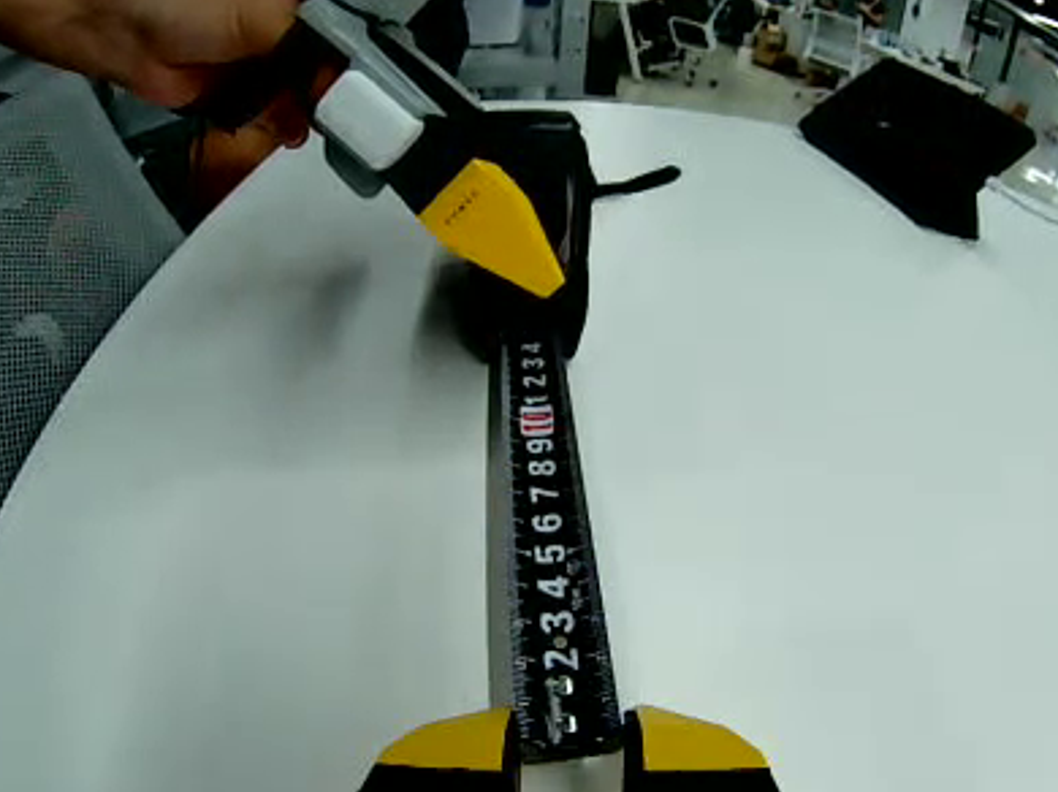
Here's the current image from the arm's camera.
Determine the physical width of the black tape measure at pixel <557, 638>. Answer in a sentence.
The breadth of the black tape measure at pixel <557, 638> is about 2 cm.
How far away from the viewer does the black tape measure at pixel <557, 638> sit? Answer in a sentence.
From the lens, the black tape measure at pixel <557, 638> is about 12 cm away.
